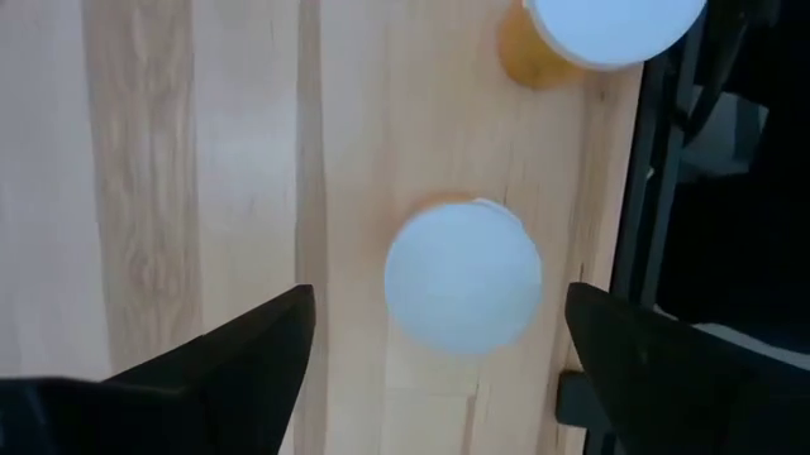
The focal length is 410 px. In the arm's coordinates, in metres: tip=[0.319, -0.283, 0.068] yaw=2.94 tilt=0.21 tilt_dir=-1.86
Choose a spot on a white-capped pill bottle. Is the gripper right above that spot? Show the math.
White-capped pill bottle: pixel (462, 274)
Spot straight below the gripper: (444, 300)
Gap right in the picture ≈ 0.005 m
Gap up in the picture ≈ 0.007 m
Picture right, in the arm's axes = (cos(yaw), sin(yaw)) = (cos(2.94), sin(2.94)) = (-0.980, 0.200)
Picture up, in the arm's axes = (-sin(yaw), cos(yaw)) = (-0.200, -0.980)
Move = gap right * picture right + gap up * picture up = 0.005 * (-0.980, 0.200) + 0.007 * (-0.200, -0.980) = (-0.006, -0.006) m
New position = tip + move = (0.319, -0.283) + (-0.006, -0.006) = (0.313, -0.289) m
Length of the move = sqrt((-0.006)^2 + (-0.006)^2) = 0.008 m
Lined up (within 0.02 m)? 0.008 < 0.02, so yes
